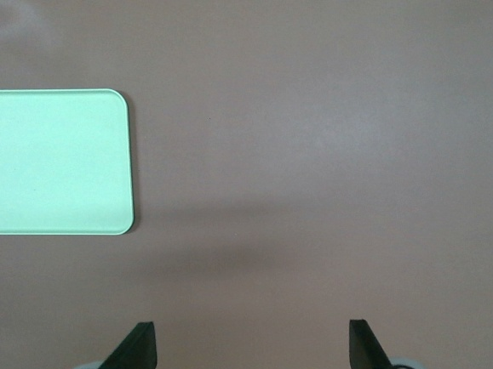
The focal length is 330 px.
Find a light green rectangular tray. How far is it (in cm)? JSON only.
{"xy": [65, 152], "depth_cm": 60.4}
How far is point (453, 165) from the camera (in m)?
0.58
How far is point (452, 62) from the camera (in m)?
0.56
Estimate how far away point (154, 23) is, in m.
0.57
